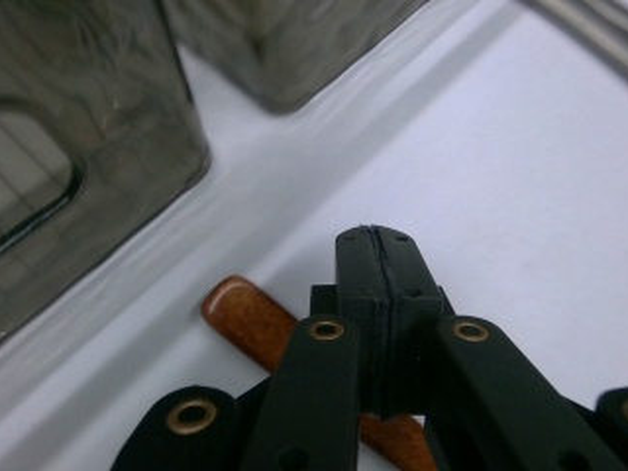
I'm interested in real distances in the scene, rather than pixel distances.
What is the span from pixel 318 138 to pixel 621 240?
10.2 centimetres

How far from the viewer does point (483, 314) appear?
12.0 cm

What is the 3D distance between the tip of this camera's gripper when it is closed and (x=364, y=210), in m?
0.03

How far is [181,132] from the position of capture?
0.11 meters

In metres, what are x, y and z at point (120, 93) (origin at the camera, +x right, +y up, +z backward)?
(-0.039, 0.029, -0.089)

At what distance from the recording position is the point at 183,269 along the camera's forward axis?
0.12 m

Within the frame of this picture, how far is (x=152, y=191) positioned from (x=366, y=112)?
0.244 feet

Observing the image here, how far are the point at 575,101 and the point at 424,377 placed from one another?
128 millimetres

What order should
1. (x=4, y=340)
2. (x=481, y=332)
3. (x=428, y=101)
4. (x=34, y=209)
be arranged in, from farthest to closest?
(x=428, y=101) > (x=4, y=340) > (x=34, y=209) > (x=481, y=332)

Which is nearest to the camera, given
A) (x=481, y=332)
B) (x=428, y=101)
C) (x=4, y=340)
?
(x=481, y=332)

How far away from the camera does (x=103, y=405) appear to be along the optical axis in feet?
0.36

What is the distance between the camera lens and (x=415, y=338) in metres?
0.08

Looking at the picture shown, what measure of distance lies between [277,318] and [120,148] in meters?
0.06

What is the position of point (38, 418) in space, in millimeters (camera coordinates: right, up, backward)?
(-69, -46, -110)

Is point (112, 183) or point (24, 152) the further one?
point (112, 183)

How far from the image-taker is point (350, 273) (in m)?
0.09

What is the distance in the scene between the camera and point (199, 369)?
0.11 metres

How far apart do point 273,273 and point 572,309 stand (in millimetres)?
88

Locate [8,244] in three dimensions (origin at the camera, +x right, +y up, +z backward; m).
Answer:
(-0.065, -0.002, -0.093)

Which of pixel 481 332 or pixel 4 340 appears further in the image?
pixel 4 340

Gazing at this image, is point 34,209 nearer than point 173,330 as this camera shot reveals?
Yes

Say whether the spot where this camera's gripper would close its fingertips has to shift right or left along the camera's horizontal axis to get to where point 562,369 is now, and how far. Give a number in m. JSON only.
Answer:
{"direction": "right", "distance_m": 0.054}

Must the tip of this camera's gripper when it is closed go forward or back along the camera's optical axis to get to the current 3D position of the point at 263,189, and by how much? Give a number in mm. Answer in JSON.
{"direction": "forward", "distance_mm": 22}

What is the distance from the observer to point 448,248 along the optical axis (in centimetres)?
12.8

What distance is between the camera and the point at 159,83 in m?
0.10

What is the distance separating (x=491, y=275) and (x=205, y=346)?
0.278 feet

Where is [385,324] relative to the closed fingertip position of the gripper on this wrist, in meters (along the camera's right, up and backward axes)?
(-0.002, -0.009, 0.035)
